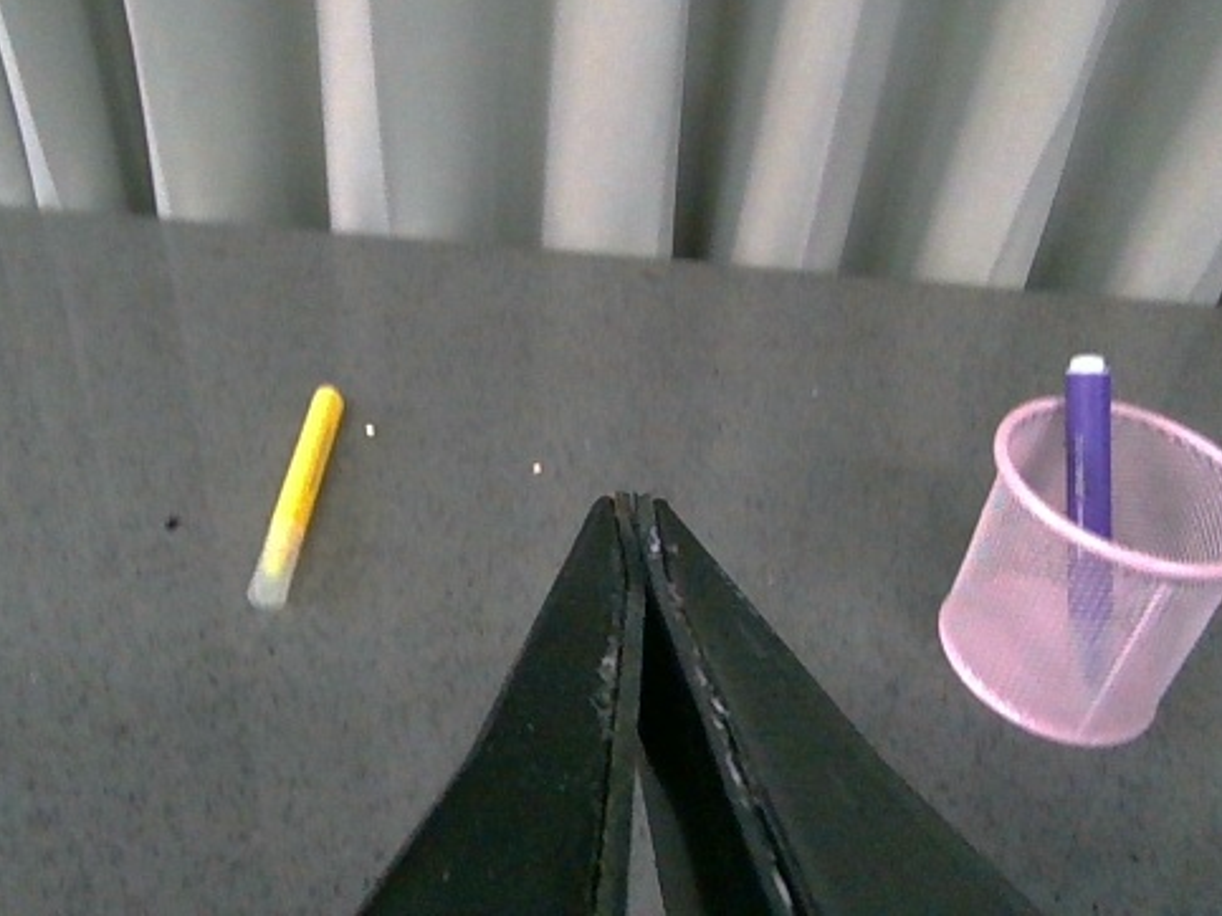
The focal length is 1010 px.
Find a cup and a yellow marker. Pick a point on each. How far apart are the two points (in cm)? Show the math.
Cup: at (1106, 575), depth ≈ 32.1 cm
Yellow marker: at (299, 494), depth ≈ 44.4 cm
Offset across the image ≈ 28.5 cm
Depth offset = 44.4 − 32.1 = 12.3 cm
Distance = √(offset across the image² + depth offset²) = √(28.5² + 12.3²) = 31.0 cm
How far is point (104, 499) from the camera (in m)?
0.454
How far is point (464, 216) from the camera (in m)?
0.681
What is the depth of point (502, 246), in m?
0.679
